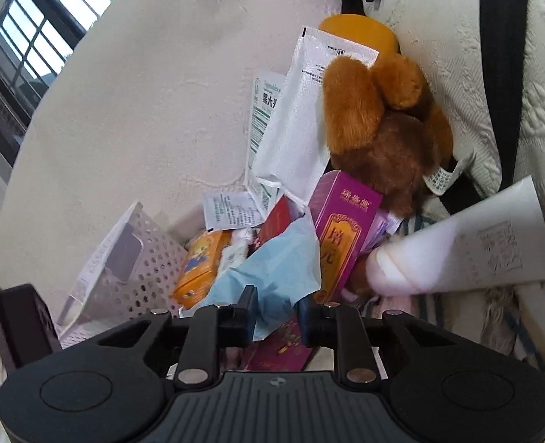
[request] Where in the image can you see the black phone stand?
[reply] The camera can't see the black phone stand from here.
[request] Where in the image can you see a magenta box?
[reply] (343, 225)
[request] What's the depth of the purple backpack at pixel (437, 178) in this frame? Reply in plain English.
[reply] I don't see a purple backpack.
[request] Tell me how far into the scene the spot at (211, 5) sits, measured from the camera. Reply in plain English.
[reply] About 12.0 inches.
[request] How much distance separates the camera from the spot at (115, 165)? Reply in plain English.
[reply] Its depth is about 18.3 inches.
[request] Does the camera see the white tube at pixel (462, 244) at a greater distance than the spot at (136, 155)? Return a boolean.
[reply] False
